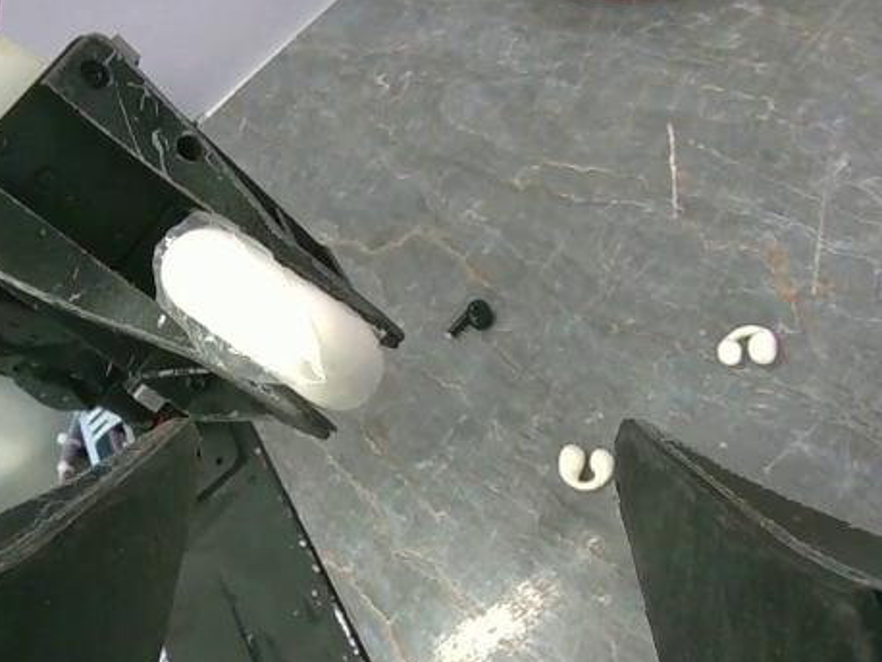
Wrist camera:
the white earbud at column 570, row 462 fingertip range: 266 mm.
